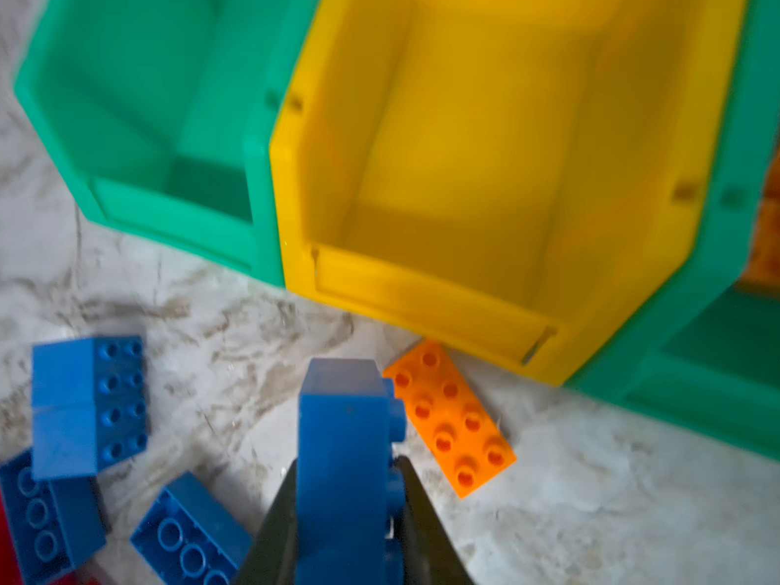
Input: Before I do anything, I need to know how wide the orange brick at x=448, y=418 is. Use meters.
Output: about 0.032 meters
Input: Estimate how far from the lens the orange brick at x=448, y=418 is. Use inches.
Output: about 6.2 inches
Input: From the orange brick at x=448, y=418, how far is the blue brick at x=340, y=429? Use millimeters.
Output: about 104 millimeters
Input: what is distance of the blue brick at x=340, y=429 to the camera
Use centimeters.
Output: about 7.1 centimeters
